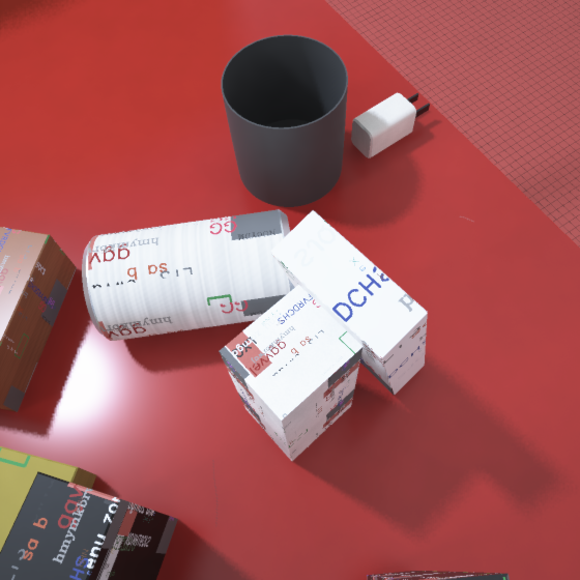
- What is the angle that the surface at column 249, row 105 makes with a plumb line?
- 0 deg
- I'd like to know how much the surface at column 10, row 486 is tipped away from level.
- 0 deg
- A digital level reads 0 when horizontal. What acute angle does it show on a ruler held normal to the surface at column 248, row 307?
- 17 deg
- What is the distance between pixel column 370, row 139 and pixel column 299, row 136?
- 3.2 inches
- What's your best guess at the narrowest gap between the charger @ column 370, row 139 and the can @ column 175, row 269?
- 3.8 inches
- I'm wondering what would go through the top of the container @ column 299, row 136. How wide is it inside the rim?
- 3.1 inches
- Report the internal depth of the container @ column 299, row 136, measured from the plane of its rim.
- 3.0 inches
